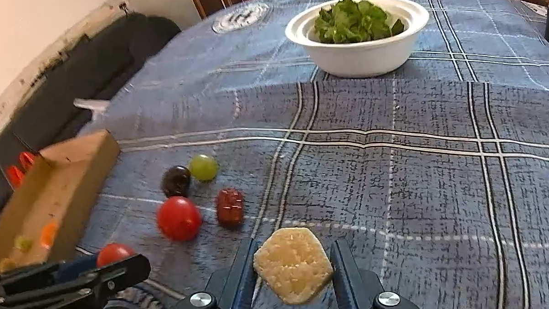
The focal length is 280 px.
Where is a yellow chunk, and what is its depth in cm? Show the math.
Pixel: (293, 271)
Opposite edges: (269, 286), (320, 242)
Size in the image = √((320 - 269)² + (286 - 242)²) = 67 px
Physical size ≈ 2.6 cm
Depth = focal length · physical size / size in the image = 280 · 2.6 / 67 = 10.9 cm
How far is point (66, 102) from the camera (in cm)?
88.0
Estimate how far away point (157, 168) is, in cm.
26.8
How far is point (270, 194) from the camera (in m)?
0.20
